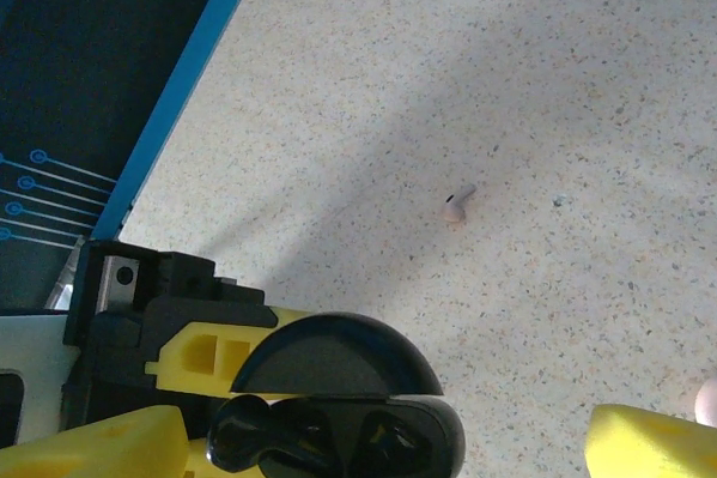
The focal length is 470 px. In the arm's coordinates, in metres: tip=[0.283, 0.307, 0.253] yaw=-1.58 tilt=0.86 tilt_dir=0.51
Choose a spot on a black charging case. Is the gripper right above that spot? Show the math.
Black charging case: at (400, 471)
Going straight down, the gripper lands at: (396, 426)
Offset right in the picture ≈ -0.001 m
Offset up in the picture ≈ -0.009 m
Picture right, in the arm's axes = (cos(yaw), sin(yaw)) = (cos(-1.58), sin(-1.58)) = (-0.009, -1.000)
Picture up, in the arm's axes = (-sin(yaw), cos(yaw)) = (1.000, -0.009)
Move = offset right * picture right + offset up * picture up = -0.001 * (-0.009, -1.000) + (-0.009) * (1.000, -0.009) = (-0.009, 0.001) m
Target = tip + move = (0.283, 0.307) + (-0.009, 0.001) = (0.274, 0.308) m
Distance to move = sqrt((-0.009)^2 + 0.001^2) = 0.009 m
Lined up (within 0.02 m)? 0.009 < 0.02, so yes
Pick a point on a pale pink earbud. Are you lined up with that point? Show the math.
Pale pink earbud: at (459, 201)
Going straight down, the gripper lands at: (396, 426)
Offset right in the picture ≈ -0.067 m (measured parallel to the ground, though from here the point appears right of the landing spot)
Offset up in the picture ≈ 0.139 m
Picture right, in the arm's axes = (cos(yaw), sin(yaw)) = (cos(-1.58), sin(-1.58)) = (-0.009, -1.000)
Picture up, in the arm's axes = (-sin(yaw), cos(yaw)) = (1.000, -0.009)
Move = offset right * picture right + offset up * picture up = -0.067 * (-0.009, -1.000) + 0.139 * (1.000, -0.009) = (0.140, 0.066) m
Target = tip + move = (0.283, 0.307) + (0.140, 0.066) = (0.423, 0.373) m
Distance to move = sqrt(0.140^2 + 0.066^2) = 0.155 m
Lined up (within 0.02 m)? 0.155 >= 0.02, so no
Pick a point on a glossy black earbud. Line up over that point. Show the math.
Glossy black earbud: at (273, 435)
Going straight down, the gripper lands at: (396, 426)
Offset right in the picture ≈ -0.024 m
Offset up in the picture ≈ -0.002 m
Picture right, in the arm's axes = (cos(yaw), sin(yaw)) = (cos(-1.58), sin(-1.58)) = (-0.009, -1.000)
Picture up, in the arm's axes = (-sin(yaw), cos(yaw)) = (1.000, -0.009)
Move = offset right * picture right + offset up * picture up = -0.024 * (-0.009, -1.000) + (-0.002) * (1.000, -0.009) = (-0.002, 0.024) m
Target = tip + move = (0.283, 0.307) + (-0.002, 0.024) = (0.281, 0.331) m
Distance to move = sqrt((-0.002)^2 + 0.024^2) = 0.024 m
Lined up already (within 0.02 m)? 0.024 >= 0.02, so no
